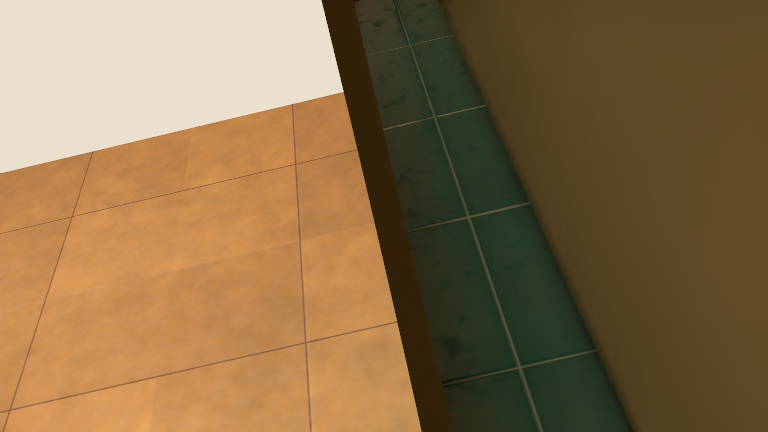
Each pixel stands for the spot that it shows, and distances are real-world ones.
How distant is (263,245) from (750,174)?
2.421 metres

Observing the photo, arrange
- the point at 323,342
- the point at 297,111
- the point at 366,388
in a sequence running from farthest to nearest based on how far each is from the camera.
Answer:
the point at 297,111, the point at 323,342, the point at 366,388

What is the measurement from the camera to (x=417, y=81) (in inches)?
58.22

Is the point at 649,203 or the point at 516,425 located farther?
the point at 516,425

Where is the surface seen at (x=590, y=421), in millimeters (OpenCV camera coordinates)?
(240, 239, 839)

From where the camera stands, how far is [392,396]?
6.945ft

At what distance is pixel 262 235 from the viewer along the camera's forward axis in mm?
2782

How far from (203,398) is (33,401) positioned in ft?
1.986

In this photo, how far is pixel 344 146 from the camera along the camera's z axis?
123.09 inches

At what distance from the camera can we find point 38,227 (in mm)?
3111

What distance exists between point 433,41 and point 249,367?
4.087 feet

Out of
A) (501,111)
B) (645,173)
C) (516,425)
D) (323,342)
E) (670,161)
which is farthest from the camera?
(323,342)

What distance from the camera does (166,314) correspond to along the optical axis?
255.7 cm

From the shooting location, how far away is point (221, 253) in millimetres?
2749

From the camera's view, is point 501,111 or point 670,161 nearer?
point 670,161

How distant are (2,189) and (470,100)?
281.7cm

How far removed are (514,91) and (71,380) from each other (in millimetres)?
1973

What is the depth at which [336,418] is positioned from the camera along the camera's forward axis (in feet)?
6.880

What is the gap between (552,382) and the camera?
0.887 m

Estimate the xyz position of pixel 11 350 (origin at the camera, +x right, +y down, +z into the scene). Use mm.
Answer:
(-1329, 480, 2571)

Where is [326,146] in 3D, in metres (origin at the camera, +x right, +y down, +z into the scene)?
(-0.252, -0.304, 3.153)

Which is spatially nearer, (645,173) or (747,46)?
(747,46)

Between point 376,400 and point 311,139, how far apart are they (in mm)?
1443
